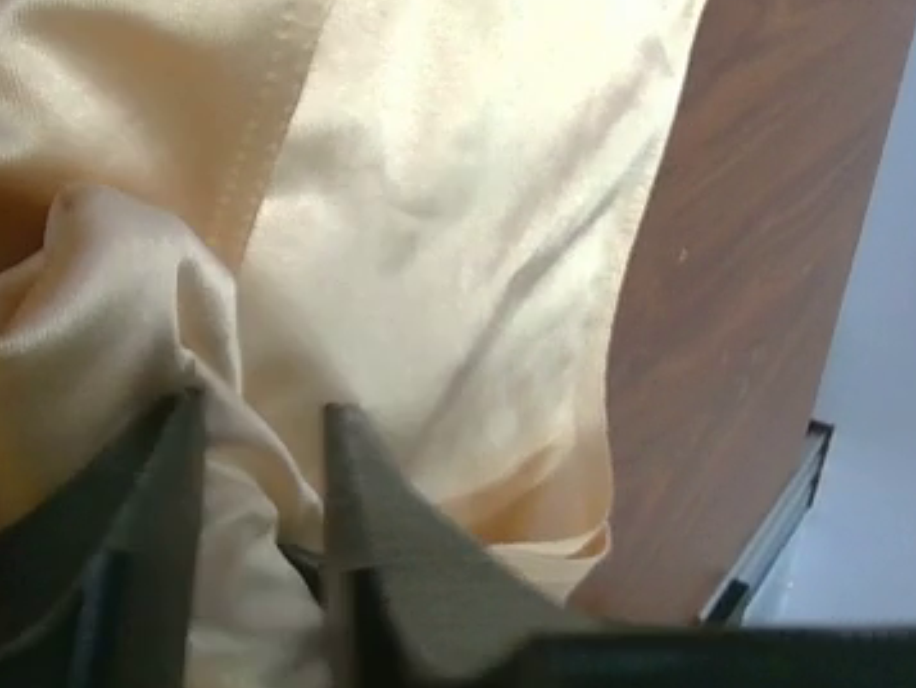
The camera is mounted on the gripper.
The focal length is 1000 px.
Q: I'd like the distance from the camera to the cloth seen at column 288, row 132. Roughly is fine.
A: The cloth sits about 16 cm away.
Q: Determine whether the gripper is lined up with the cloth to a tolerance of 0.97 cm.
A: no
